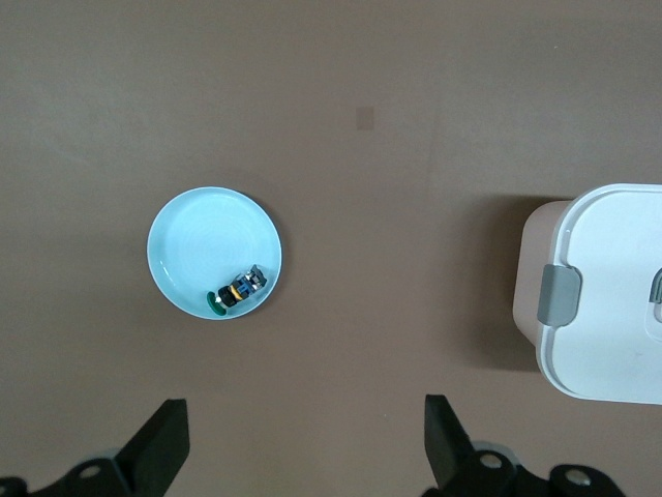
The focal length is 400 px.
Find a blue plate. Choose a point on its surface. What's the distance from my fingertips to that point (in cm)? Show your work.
Where the fingertips would meet: pixel (309, 404), depth: about 16.4 cm
Blue plate: pixel (202, 238), depth: about 56.2 cm
Forward = object depth - fingertip depth = 56.2 - 16.4 = 39.8 cm
Right of the fingertips: about -17.5 cm
Down from the fingertips: about -8.2 cm
Total distance = sqrt(forward^2 + right^2 + down^2) = sqrt(39.8^2 + (-17.5)^2 + (-8.2)^2) = 44.2 cm
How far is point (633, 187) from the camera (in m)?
0.404
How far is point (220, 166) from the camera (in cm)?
54.7
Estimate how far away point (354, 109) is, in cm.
53.2
